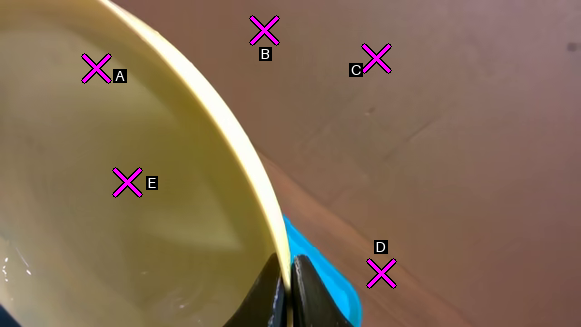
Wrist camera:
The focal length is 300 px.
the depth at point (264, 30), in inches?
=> About 21.8 inches.
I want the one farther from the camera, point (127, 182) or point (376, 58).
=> Point (376, 58).
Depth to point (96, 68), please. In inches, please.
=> About 3.6 inches.
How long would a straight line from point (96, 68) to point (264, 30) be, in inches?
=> About 20.2 inches.
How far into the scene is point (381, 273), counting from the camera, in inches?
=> About 26.3 inches.
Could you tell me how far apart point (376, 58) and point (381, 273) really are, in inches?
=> About 18.4 inches.
